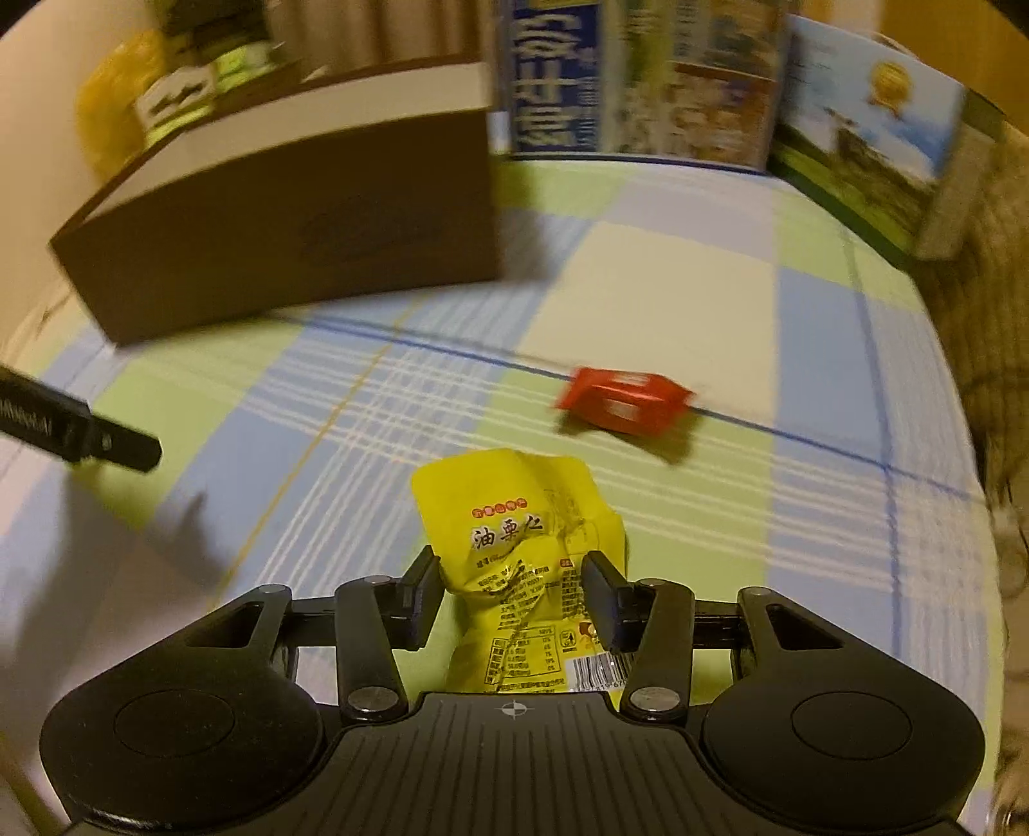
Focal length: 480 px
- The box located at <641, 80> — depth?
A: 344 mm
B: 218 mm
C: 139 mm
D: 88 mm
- A
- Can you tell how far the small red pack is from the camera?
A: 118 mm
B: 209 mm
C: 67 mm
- B
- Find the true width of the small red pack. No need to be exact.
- 27 mm
